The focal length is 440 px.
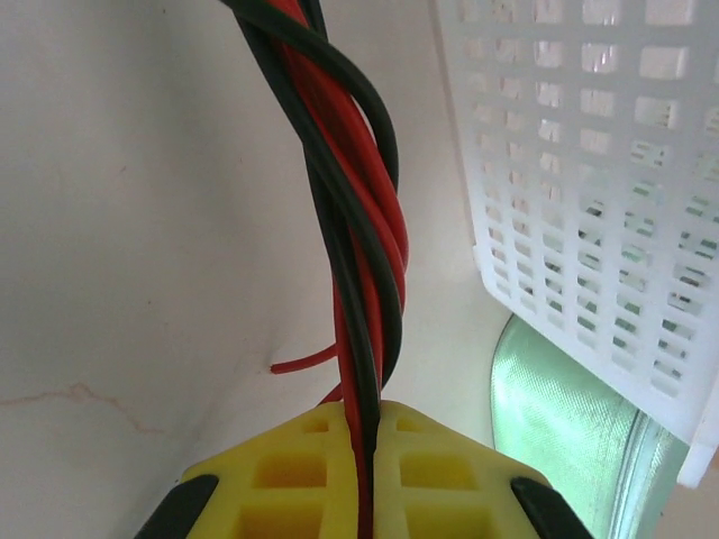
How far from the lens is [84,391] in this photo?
102 millimetres

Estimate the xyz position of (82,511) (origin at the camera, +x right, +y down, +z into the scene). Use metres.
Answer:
(-0.069, 0.061, 0.110)

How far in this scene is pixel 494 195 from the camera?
165 mm

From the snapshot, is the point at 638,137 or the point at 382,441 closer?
the point at 382,441

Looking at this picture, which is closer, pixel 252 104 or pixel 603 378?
pixel 252 104

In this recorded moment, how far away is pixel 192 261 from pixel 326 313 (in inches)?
2.10

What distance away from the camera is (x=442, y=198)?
17.8 centimetres

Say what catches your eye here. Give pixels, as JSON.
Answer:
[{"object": "cables", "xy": [353, 225]}]

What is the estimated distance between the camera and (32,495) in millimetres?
101

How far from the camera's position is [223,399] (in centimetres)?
13.1

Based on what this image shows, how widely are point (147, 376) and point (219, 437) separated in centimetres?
3.4

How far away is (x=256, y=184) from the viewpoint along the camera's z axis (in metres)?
0.12

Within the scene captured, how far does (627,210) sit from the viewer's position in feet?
0.37

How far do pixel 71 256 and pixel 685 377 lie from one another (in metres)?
0.16

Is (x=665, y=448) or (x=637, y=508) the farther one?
(x=637, y=508)

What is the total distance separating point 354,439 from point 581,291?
10.5 cm

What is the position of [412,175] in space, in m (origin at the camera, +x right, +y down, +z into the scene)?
(0.020, -0.034, 0.162)

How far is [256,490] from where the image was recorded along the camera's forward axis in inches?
2.38
